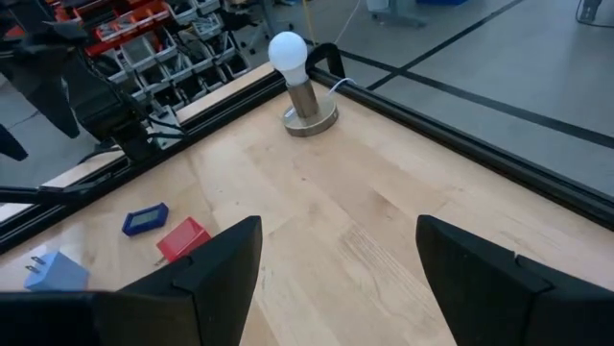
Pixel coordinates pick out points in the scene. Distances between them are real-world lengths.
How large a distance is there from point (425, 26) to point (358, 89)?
2.57m

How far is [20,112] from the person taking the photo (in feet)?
12.63

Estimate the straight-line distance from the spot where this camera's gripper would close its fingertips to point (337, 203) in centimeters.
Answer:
28.9

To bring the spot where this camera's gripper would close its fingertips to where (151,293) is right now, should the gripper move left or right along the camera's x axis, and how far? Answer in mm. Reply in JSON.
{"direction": "left", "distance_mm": 39}

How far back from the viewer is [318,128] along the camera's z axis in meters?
0.51

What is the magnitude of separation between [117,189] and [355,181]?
446 mm

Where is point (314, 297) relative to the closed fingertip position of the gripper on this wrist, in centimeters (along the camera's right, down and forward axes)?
(-0.5, 10.7, 20.7)

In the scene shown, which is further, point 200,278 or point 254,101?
point 254,101

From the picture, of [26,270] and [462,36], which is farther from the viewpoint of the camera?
[462,36]

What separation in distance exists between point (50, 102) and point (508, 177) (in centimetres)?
47.8

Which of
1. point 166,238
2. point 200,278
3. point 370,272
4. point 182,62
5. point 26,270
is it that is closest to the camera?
point 200,278

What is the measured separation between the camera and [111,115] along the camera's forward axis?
1.631ft

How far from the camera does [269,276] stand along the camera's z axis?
35.0 cm

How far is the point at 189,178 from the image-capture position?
533mm

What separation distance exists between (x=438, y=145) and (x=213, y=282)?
0.41 metres

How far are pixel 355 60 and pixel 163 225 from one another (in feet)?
8.02

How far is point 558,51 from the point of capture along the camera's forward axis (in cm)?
187.7

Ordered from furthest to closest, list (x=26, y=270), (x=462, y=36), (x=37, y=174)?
(x=37, y=174) > (x=462, y=36) > (x=26, y=270)

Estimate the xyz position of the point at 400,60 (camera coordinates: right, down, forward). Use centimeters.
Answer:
(70.7, -87.3, 236.8)

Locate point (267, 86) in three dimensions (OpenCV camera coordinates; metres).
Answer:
(-0.088, -0.185, 0.658)

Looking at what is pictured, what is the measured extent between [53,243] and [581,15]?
2.96m

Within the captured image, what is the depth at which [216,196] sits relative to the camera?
1.562 ft

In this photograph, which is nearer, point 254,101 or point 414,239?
point 414,239

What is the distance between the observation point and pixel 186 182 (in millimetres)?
525

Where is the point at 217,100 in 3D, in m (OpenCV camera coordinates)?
(-0.207, -0.167, 0.702)

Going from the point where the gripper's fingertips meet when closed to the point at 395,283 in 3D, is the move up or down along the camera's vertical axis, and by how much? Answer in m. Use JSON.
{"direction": "down", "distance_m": 0.088}

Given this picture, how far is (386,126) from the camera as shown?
0.48 metres
